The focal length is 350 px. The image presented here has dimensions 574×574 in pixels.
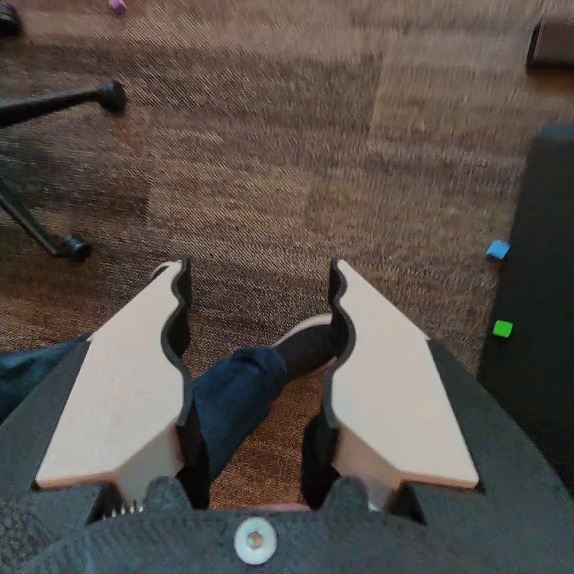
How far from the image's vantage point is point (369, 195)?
32.44 inches

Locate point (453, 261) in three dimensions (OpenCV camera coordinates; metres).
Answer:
(0.357, -0.056, 0.808)

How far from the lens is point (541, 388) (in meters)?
0.792

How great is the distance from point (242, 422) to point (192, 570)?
51.9 centimetres

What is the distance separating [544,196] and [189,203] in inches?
30.51

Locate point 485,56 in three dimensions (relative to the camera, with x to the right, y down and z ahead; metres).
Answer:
(0.403, -0.476, 0.781)

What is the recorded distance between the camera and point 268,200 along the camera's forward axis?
2.794 ft

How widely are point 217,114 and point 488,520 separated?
36.97 inches

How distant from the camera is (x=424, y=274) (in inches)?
32.19

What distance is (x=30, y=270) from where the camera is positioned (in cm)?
93.7

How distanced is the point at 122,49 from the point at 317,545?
1120 mm

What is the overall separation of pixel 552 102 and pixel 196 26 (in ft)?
2.612

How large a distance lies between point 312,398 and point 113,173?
762 mm

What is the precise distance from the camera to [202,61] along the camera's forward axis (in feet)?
2.794

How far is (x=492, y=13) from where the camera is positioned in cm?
77.6

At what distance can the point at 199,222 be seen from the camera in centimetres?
87.4

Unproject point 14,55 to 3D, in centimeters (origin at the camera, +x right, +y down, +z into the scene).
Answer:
(-73.4, -62.0, 90.6)

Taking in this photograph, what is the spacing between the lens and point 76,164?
0.901 meters
